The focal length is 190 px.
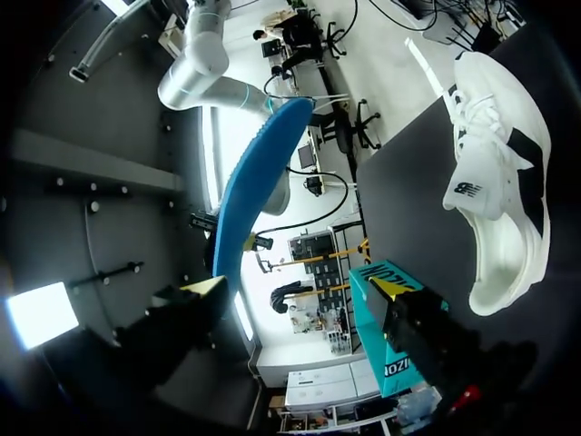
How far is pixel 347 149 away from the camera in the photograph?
2114 millimetres

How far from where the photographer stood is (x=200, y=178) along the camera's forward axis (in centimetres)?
315.9

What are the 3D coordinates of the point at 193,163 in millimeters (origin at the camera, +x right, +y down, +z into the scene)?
(-1889, -950, 3148)

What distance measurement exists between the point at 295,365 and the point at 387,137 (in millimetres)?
3834

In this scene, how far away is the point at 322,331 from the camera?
3281 mm

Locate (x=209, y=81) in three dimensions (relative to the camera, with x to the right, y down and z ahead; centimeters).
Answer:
(-18.5, -28.7, 31.2)

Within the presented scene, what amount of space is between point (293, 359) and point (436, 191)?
389.2 centimetres

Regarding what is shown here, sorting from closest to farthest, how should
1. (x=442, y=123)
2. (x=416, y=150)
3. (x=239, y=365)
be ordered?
(x=442, y=123) < (x=416, y=150) < (x=239, y=365)

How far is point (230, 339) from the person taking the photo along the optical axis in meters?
2.99

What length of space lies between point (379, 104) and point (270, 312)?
150.92 inches

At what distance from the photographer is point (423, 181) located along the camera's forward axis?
1.150 ft

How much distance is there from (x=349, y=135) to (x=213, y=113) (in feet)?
9.21

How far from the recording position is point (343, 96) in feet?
8.43

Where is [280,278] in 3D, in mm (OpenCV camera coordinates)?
(-263, 1167, 3321)

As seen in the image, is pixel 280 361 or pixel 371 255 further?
pixel 280 361

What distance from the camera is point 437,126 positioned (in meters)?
0.25

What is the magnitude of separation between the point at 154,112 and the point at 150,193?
1691mm

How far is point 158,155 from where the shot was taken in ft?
9.01

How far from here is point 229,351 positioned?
296.2cm

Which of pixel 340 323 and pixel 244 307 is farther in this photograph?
pixel 244 307

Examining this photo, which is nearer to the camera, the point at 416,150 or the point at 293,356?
the point at 416,150

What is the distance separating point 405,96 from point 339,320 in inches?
134.29

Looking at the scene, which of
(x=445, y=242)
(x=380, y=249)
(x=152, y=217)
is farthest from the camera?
(x=152, y=217)
